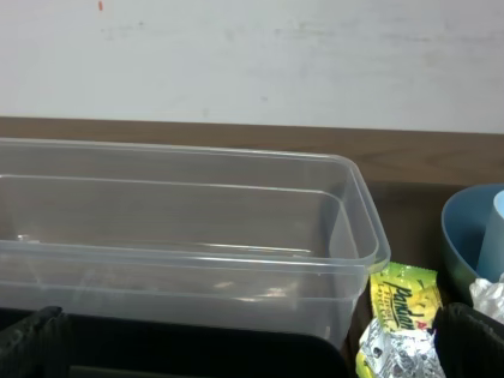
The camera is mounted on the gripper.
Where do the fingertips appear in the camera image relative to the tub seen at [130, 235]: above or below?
below
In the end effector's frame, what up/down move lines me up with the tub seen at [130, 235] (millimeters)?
128 mm down
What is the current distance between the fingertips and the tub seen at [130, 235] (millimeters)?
about 291 mm
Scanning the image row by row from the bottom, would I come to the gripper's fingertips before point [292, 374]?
no
